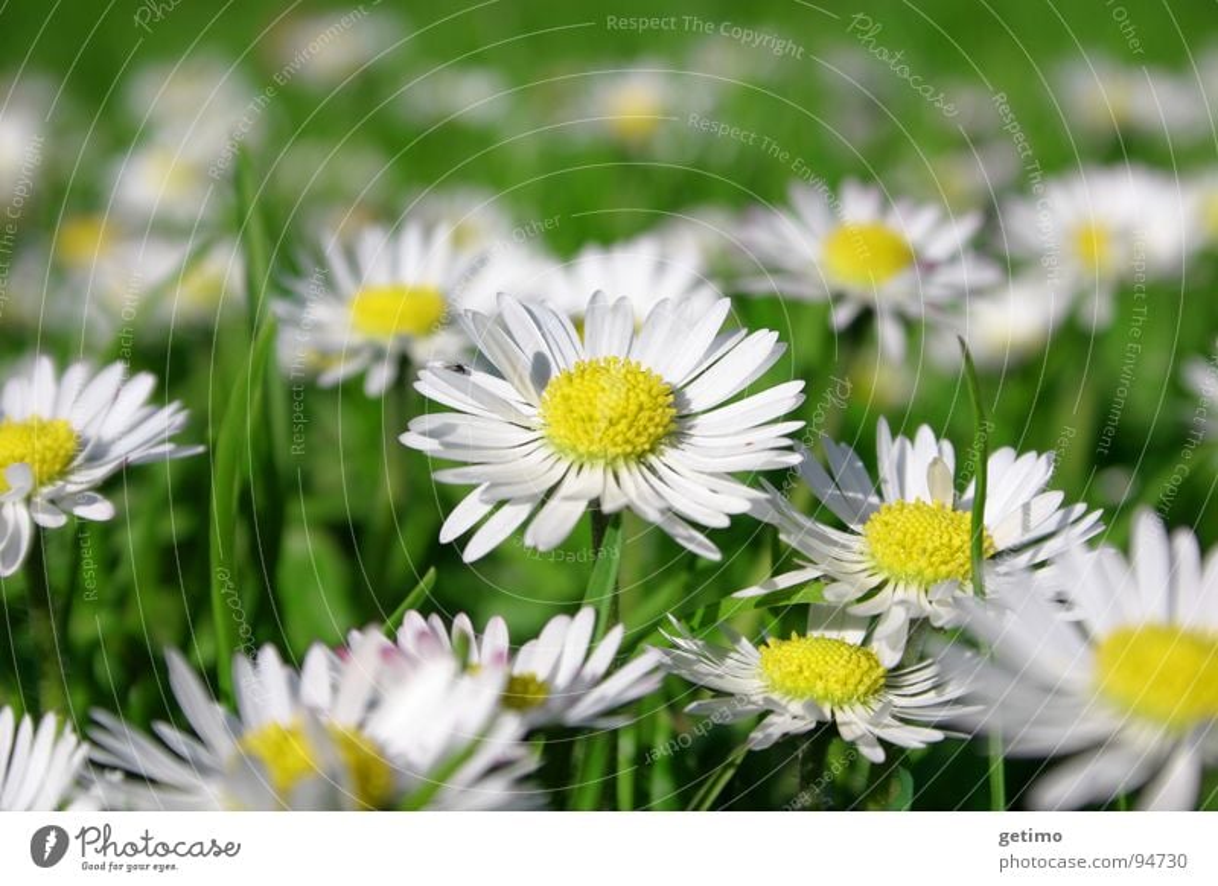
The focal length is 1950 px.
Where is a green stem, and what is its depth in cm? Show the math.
Location: (44, 629)
Endpoints: (35, 530), (52, 710)
Span in pixels = √((52 - 35)² + (710 - 530)²) = 181 px
Actual span ≈ 1.1 cm
Depth = focal length × actual span / span in pixels = 1950 × 1.1 / 181 = 11.9 cm
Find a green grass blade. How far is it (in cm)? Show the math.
Location: (232, 503)
Endpoints: (223, 694), (268, 323)
Span in pixels = √((268 - 223)² + (694 - 323)²) = 374 px
Actual span ≈ 2.3 cm
Depth = focal length × actual span / span in pixels = 1950 × 2.3 / 374 = 12.0 cm
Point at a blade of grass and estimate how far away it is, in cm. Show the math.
Location: (979, 544)
Endpoints: (961, 338), (997, 809)
Span in pixels = √((997 - 961)² + (809 - 338)²) = 472 px
Actual span ≈ 2.7 cm
Depth = focal length × actual span / span in pixels = 1950 × 2.7 / 472 = 11.2 cm
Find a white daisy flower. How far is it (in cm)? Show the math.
Location: (323, 739)
Endpoints: (95, 751), (521, 733)
Span in pixels = √((521 - 95)² + (751 - 733)²) = 426 px
Actual span ≈ 2.3 cm
Depth = focal length × actual span / span in pixels = 1950 × 2.3 / 426 = 10.5 cm
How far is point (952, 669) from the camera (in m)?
0.113
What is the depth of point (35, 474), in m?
0.117
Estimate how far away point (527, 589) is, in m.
0.147
